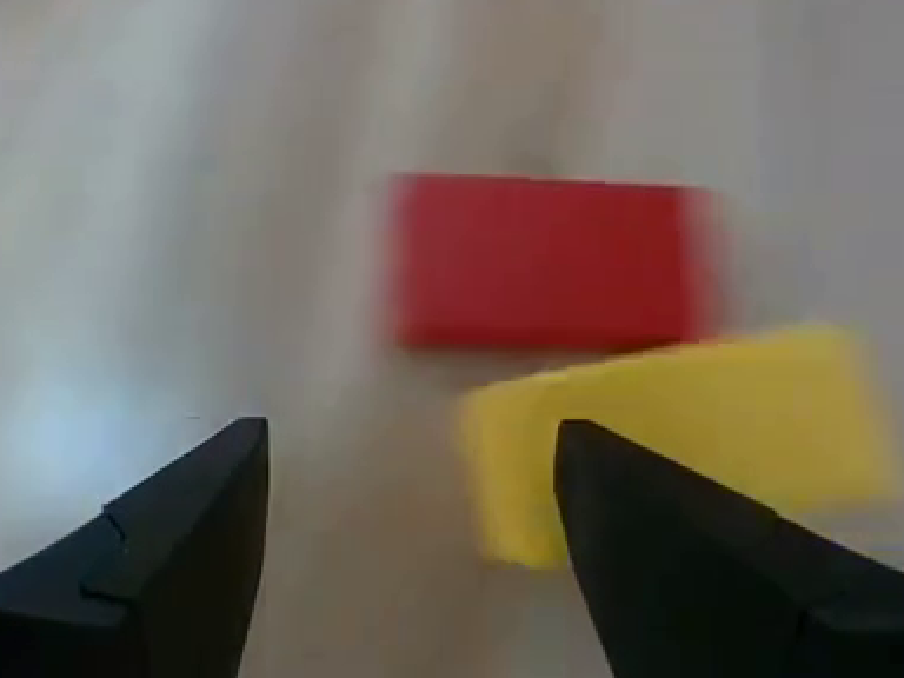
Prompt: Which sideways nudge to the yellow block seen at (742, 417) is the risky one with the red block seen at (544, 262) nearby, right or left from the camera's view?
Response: Left.

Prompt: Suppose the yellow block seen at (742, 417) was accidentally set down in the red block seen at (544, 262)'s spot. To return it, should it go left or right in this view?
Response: Right.

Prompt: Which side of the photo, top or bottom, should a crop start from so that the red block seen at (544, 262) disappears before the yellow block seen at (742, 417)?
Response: Top.

